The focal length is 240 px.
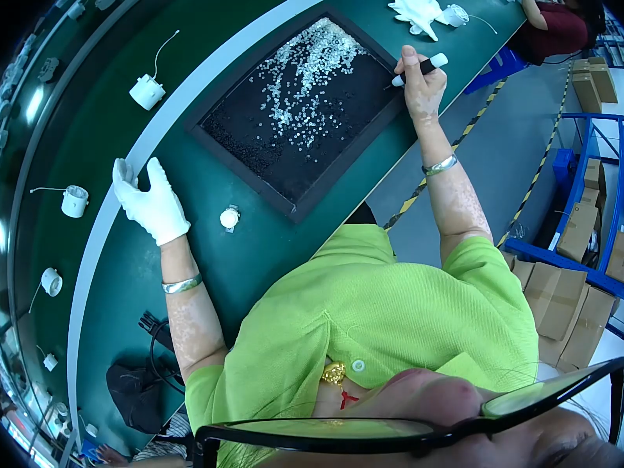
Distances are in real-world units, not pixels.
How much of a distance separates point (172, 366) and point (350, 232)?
17.68 inches

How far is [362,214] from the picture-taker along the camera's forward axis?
0.522 meters

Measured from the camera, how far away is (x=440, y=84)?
9.53 inches

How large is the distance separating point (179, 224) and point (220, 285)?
0.407 feet

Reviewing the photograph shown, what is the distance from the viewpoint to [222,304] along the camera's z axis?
0.358 m

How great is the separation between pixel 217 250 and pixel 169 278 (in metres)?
0.085

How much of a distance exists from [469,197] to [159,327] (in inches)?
21.85

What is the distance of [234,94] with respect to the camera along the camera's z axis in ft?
0.931

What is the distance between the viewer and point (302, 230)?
354 millimetres

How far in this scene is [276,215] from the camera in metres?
0.340

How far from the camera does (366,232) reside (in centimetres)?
47.7

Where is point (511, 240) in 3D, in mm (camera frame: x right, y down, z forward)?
(1567, 28, 1414)

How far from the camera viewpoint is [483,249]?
25.5cm

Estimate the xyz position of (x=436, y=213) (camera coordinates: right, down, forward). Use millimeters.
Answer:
(196, -35, 343)

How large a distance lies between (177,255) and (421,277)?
0.974 feet

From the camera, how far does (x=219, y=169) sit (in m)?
0.299

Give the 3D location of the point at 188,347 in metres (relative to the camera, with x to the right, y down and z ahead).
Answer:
(-0.179, 0.158, 0.283)

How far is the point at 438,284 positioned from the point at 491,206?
1.542 metres
